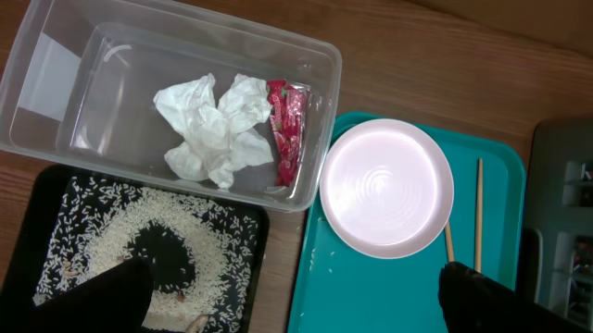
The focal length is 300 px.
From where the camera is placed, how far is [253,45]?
0.356 m

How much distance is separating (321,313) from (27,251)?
365 mm

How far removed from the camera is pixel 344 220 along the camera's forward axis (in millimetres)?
407

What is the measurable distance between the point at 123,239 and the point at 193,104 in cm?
18.9

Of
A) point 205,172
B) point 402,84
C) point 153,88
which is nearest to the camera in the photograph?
point 205,172

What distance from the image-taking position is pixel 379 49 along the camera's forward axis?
443mm

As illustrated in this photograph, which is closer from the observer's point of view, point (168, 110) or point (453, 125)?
point (168, 110)

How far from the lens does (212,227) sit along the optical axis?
0.388 metres

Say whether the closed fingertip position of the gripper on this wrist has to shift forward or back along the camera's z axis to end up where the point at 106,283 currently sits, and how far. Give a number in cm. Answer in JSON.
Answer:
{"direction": "back", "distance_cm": 2.2}

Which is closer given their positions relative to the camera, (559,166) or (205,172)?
(205,172)

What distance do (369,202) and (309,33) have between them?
255 millimetres

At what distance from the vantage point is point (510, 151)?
1.429 feet

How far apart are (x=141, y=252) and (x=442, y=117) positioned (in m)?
0.454

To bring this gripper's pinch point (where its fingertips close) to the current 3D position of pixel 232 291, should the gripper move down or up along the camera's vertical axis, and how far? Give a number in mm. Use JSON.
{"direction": "down", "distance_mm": 124}

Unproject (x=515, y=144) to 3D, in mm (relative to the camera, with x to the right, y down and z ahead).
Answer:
(333, -35, 454)

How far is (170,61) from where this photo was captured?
40.0 cm

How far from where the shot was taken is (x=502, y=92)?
0.461 meters

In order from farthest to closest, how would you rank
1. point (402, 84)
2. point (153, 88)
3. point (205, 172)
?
point (402, 84) → point (153, 88) → point (205, 172)

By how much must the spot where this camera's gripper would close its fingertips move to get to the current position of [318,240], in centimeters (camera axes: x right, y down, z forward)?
(2.9, 6.3, 30.7)

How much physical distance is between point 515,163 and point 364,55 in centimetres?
27.1

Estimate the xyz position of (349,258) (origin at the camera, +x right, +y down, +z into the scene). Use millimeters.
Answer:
(71, 122, 404)

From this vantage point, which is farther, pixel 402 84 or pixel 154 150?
pixel 402 84

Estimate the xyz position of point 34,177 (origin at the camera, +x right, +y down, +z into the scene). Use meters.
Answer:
(-0.324, 0.011, 0.367)

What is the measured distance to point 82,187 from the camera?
0.373 m

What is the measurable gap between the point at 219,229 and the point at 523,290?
42.6 centimetres

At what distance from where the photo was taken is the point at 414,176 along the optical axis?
42.5 centimetres

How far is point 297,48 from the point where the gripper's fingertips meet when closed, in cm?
29.1
